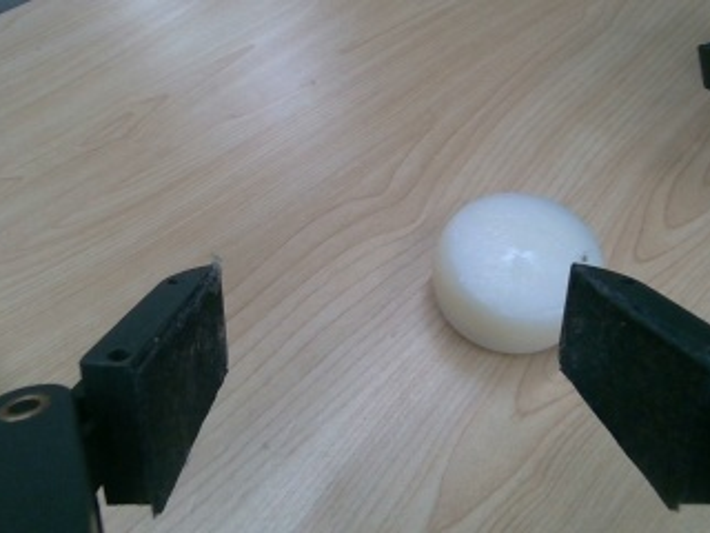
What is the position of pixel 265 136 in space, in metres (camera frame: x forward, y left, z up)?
(0.282, 0.053, 0.076)

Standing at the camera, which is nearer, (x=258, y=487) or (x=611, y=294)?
(x=611, y=294)

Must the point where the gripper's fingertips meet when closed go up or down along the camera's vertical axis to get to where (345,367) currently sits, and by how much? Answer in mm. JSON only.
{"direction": "down", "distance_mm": 35}

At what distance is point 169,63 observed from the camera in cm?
32.5

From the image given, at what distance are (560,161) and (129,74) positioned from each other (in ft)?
0.914

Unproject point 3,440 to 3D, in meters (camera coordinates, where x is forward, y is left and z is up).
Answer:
(0.057, 0.043, -0.021)

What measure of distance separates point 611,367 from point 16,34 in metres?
0.444

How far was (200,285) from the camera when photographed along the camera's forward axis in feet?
0.292

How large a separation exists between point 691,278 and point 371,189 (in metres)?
0.155

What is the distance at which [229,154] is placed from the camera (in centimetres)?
27.5

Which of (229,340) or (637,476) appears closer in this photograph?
(637,476)

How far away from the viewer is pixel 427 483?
0.179m

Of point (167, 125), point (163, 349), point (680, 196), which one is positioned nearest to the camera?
point (163, 349)

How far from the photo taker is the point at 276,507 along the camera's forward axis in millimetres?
176

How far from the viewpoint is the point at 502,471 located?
180 millimetres

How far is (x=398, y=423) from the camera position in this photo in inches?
7.52

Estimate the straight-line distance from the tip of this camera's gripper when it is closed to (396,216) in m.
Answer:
0.137

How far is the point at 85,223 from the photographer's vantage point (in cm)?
25.3

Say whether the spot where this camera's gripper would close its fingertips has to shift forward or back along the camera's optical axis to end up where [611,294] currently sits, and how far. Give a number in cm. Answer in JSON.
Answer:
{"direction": "back", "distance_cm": 2.8}

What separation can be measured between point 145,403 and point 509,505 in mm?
152

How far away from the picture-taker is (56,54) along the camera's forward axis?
1.102 ft

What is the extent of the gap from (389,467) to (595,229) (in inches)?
5.95

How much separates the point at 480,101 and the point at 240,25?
18.3 centimetres

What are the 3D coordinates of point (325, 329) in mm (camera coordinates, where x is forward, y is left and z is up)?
(214, 13, -28)

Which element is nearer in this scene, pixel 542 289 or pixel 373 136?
pixel 542 289

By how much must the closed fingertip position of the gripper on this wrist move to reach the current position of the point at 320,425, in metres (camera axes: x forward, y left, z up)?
(0.078, 0.021, -0.056)

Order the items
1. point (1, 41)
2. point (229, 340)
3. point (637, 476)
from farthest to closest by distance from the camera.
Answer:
1. point (1, 41)
2. point (229, 340)
3. point (637, 476)
